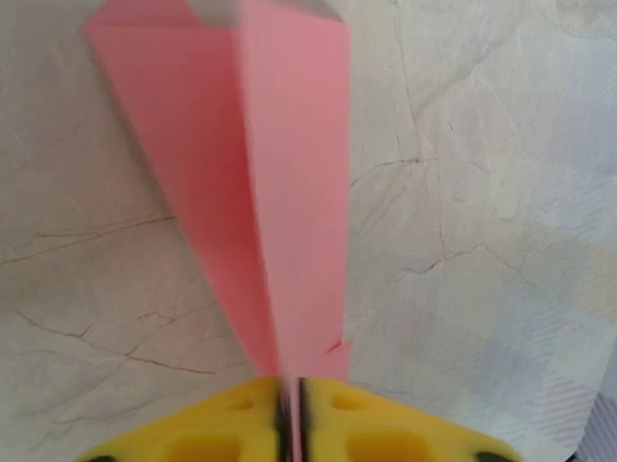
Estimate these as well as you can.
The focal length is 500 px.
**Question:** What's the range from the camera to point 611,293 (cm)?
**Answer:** 48.0 cm

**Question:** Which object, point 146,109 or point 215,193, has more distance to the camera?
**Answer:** point 215,193

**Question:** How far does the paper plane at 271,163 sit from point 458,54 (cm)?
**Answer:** 9.5 cm

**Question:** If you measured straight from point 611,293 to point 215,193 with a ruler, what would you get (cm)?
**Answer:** 47.4 cm

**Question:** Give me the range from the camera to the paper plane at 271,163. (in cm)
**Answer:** 13.9 cm

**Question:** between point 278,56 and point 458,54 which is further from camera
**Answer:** point 458,54

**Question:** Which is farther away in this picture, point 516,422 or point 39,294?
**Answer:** point 516,422

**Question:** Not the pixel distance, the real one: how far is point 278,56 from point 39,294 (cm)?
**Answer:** 8.2 cm

